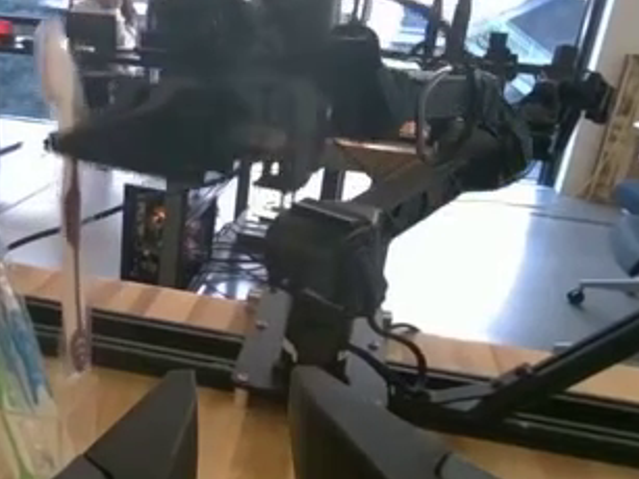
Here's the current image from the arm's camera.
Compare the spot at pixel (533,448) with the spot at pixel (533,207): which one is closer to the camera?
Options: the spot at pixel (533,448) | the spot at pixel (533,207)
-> the spot at pixel (533,448)
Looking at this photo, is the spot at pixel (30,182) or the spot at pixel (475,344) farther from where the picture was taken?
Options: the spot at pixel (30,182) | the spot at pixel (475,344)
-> the spot at pixel (30,182)
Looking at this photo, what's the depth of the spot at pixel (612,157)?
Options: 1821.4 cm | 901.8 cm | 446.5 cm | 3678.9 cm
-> 446.5 cm
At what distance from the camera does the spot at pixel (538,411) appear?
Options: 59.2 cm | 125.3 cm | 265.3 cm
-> 59.2 cm
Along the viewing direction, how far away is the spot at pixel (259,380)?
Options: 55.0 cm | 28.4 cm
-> 55.0 cm
